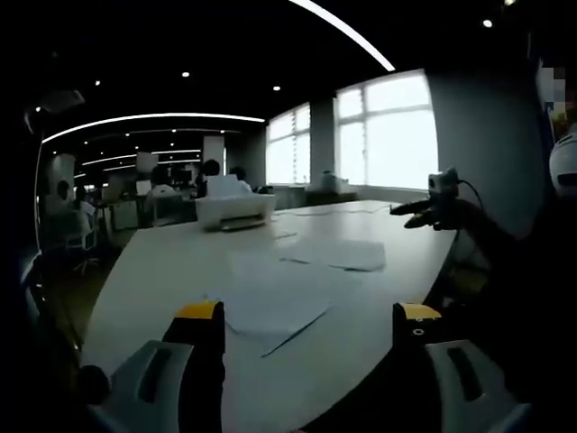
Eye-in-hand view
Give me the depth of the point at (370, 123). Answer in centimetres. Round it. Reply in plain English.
The point at (370, 123) appears at a camera distance of 248 cm.
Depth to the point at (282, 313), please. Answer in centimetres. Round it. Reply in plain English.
The distance between the lens and the point at (282, 313) is 29 cm.
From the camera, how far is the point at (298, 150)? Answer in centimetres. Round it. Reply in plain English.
The point at (298, 150) has a depth from the camera of 377 cm.
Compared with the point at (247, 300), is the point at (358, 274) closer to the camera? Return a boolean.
False
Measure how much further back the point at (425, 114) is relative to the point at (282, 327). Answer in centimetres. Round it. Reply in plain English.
The depth gap between the point at (282, 327) and the farther point at (425, 114) is 156 cm.
